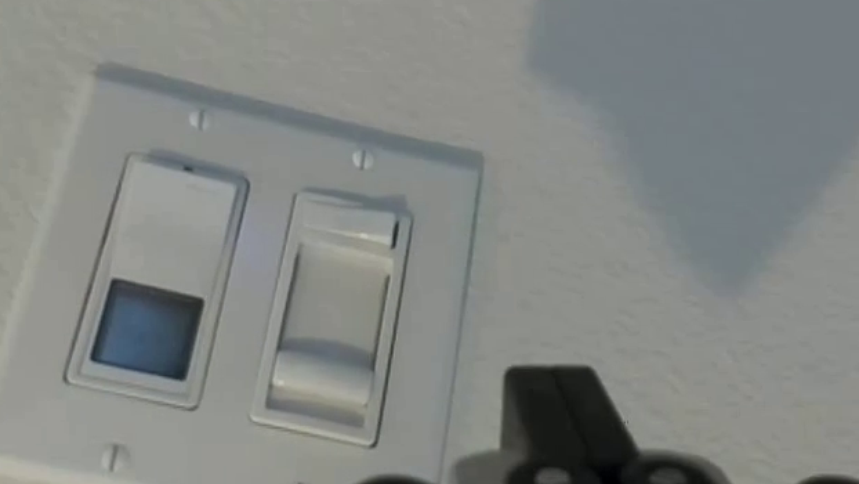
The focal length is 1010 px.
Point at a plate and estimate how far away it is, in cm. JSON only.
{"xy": [253, 281], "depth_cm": 26.7}
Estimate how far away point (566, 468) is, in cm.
13.0
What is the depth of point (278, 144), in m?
0.28
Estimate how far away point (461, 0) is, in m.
0.32
